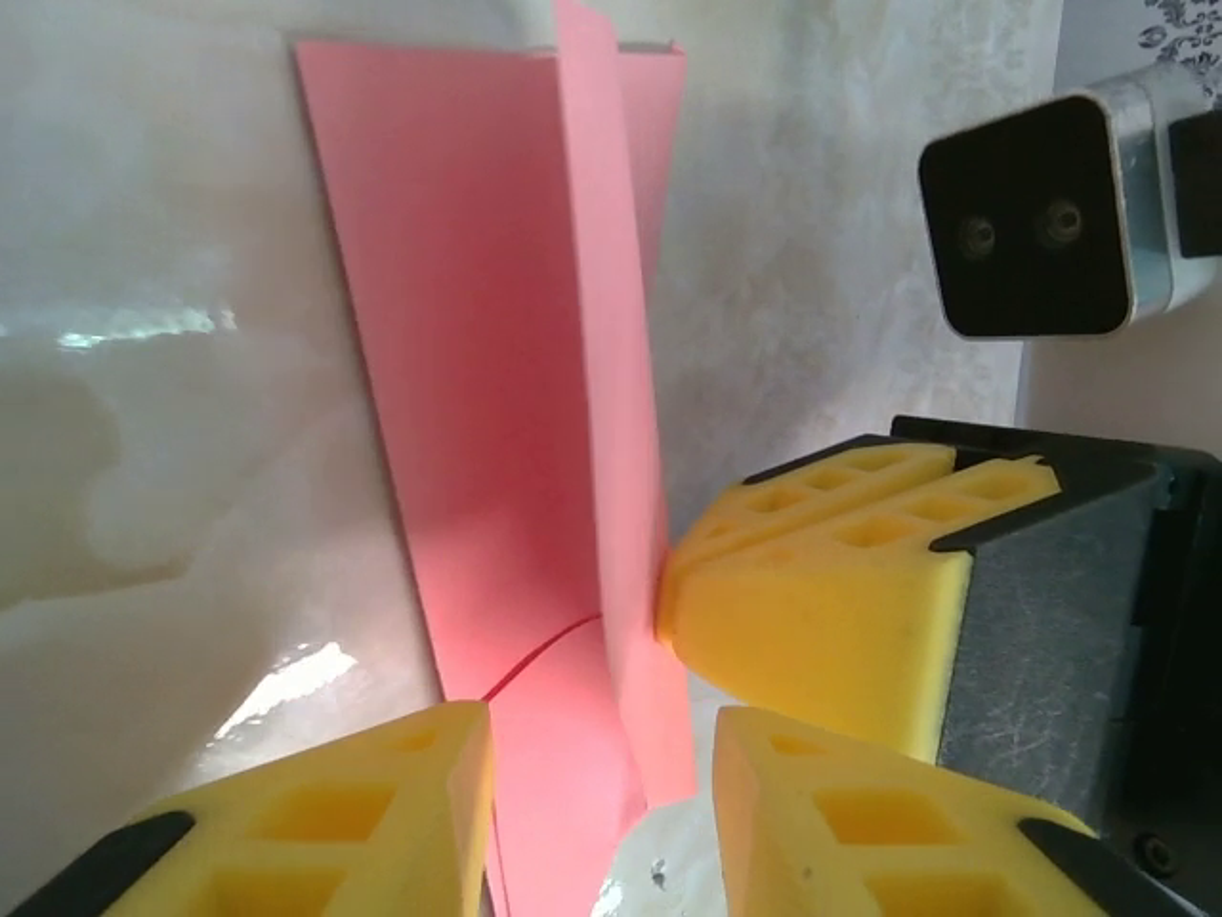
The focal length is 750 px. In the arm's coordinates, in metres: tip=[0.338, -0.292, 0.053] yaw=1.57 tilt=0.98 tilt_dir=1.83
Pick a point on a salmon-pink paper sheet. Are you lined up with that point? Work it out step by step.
Salmon-pink paper sheet: pixel (499, 180)
Spot straight below the gripper: (404, 656)
Error right in the picture ~ 0.022 m
Error up in the picture ~ 0.070 m
Picture right, in the arm's axes = (cos(yaw), sin(yaw)) = (cos(1.57), sin(1.57)) = (0.001, 1.000)
Picture up, in the arm's axes = (-sin(yaw), cos(yaw)) = (-1.000, 0.001)
Move = error right * picture right + error up * picture up = 0.022 * (0.001, 1.000) + 0.070 * (-1.000, 0.001) = (-0.070, 0.022) m
New position = tip + move = (0.338, -0.292) + (-0.070, 0.022) = (0.268, -0.270) m
Length of the move = sqrt((-0.070)**2 + 0.022**2) = 0.073 m
Lined up (within 0.02 m)? 0.073 >= 0.02, so no
